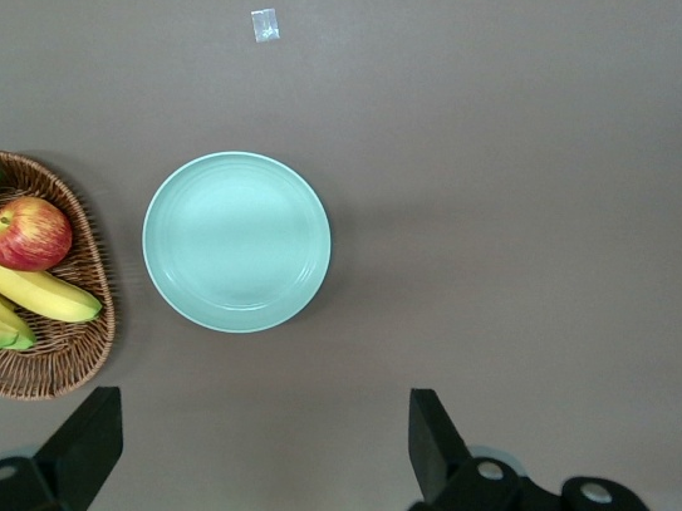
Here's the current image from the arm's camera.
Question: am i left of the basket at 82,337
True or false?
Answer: False.

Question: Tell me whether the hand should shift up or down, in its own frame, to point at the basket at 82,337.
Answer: Down.

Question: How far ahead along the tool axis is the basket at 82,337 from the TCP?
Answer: 368 millimetres.

